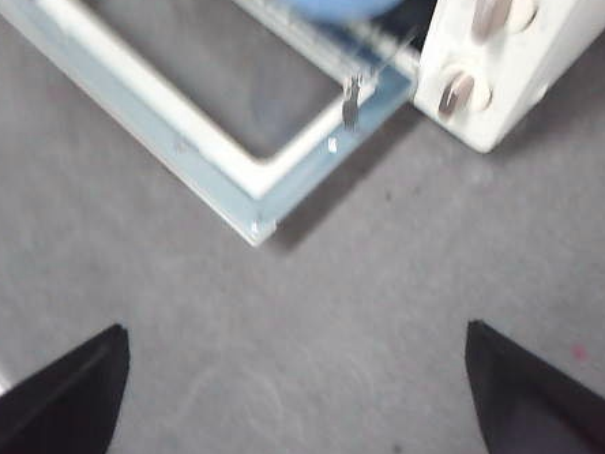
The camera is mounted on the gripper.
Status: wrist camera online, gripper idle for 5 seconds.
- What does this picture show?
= A white appliance with knobs and an open, framed door sits on a grey surface, with a blue object partly visible at the top and dark gripper fingers at the lower corners.
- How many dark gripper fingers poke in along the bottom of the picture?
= Two dark gripper fingers are visible.
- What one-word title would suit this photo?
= Appliance
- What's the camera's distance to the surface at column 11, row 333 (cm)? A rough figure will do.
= 39
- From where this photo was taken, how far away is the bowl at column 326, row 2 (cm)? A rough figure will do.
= 36
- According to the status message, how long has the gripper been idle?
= 5 seconds
